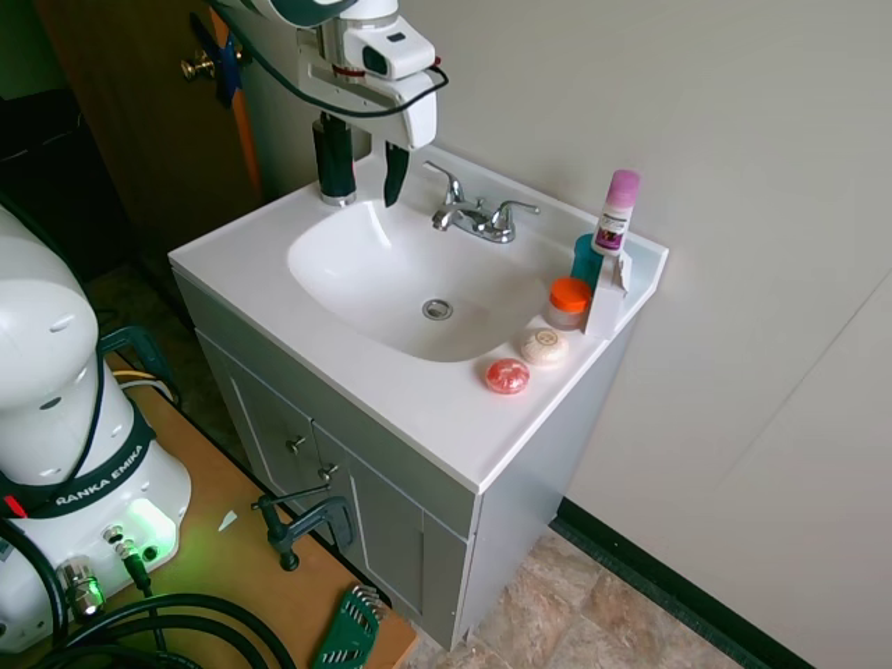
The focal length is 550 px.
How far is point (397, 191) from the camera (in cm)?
68.7
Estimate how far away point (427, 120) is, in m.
0.589
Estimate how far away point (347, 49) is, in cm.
55.4
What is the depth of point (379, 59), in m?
0.542
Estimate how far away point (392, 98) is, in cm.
58.2
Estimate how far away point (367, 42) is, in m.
0.541
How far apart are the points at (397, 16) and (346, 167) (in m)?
0.208
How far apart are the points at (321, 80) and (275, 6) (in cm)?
17.3
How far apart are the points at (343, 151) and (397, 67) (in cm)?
19.0
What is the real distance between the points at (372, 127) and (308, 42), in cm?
12.0
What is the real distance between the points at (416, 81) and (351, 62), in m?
0.068
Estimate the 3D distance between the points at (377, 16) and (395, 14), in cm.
2.7
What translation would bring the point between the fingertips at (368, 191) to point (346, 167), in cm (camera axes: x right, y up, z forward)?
-3.0, 3.2, 0.4
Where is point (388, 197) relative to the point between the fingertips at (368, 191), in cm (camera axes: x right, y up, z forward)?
3.0, -1.7, -3.9
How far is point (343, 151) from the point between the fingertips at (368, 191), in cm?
5.9
